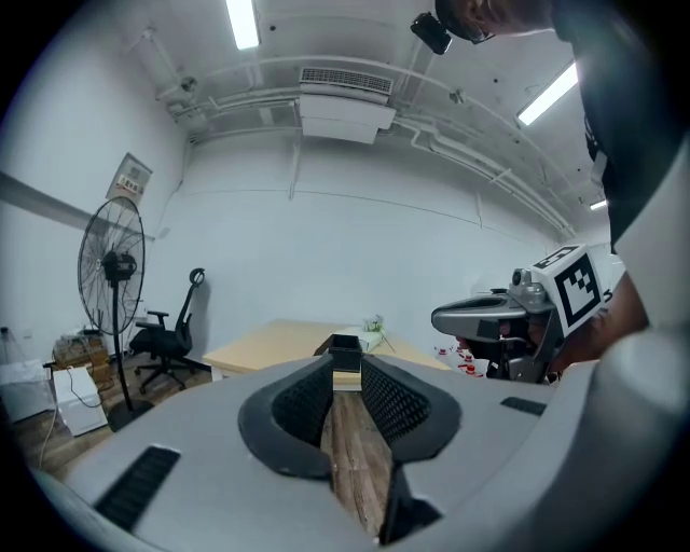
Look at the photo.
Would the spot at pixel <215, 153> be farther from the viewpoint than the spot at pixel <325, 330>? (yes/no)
Yes

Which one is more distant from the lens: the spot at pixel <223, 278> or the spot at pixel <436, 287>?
spot at pixel <436, 287>

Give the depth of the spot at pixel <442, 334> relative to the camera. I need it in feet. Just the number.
5.3

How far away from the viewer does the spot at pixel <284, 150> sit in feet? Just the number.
5.5

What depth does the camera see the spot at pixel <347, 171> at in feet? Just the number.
5.7

